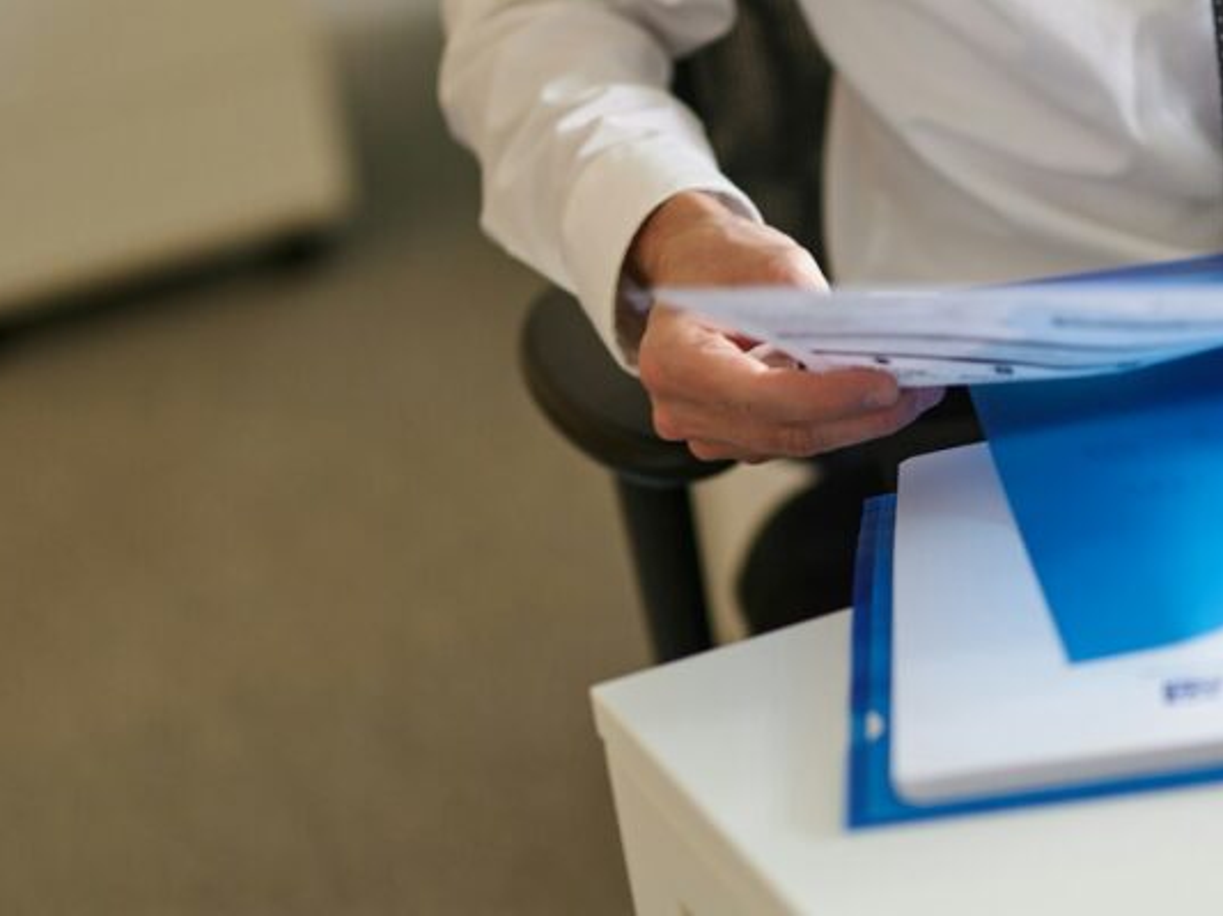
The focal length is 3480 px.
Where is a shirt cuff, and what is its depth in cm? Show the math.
Position in the image: (618, 226)
Edges: (588, 317), (668, 148)
Apparent size = sqrt((668 - 588)^2 + (317 - 148)^2) = 187 px
True size: about 7.9 cm
Depth = focal length * true size / apparent size = 3480 * 7.9 / 187 = 147.0 cm
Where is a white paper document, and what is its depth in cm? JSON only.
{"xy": [1175, 694], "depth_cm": 114.0}
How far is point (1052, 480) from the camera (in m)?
1.234
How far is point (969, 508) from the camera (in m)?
1.260
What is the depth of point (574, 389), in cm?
146.4
